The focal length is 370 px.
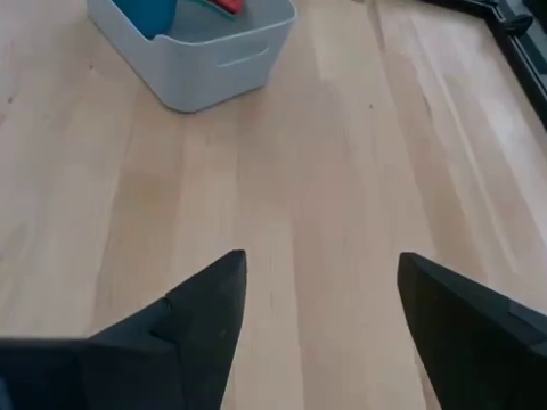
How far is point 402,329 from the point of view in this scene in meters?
0.29

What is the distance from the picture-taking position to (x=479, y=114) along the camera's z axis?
18.72 inches

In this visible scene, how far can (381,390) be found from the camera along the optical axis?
0.26 meters

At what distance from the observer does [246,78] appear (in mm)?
353

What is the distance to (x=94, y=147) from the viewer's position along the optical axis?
30.5 cm

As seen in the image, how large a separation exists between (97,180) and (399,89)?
36.2 centimetres

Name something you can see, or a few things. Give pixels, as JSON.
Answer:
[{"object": "teal cup", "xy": [156, 15]}]

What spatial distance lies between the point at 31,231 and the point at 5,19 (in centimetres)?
22.8

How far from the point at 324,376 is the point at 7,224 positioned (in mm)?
244

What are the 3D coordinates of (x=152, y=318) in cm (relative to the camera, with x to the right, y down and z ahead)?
(-2.1, 2.0, 6.4)

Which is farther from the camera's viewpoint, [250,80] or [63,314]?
[250,80]

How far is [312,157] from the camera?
1.184ft

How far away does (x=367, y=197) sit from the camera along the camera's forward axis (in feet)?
1.16

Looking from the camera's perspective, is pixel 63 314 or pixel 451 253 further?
pixel 451 253

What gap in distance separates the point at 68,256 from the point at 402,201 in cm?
29.2

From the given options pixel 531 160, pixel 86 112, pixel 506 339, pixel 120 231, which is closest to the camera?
pixel 506 339

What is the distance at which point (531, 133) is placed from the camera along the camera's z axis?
48.5 cm

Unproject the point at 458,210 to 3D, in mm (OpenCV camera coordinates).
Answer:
(193, 5, 376)
